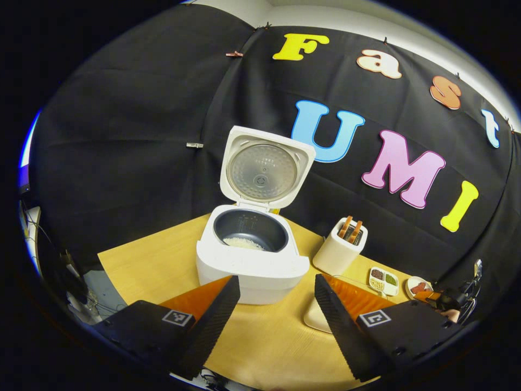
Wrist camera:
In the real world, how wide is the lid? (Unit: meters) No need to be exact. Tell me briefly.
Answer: 0.23 meters wide.
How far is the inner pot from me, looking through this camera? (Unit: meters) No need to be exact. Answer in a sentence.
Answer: It's 0.54 meters away.
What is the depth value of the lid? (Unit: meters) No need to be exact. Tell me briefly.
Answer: 0.45 meters.
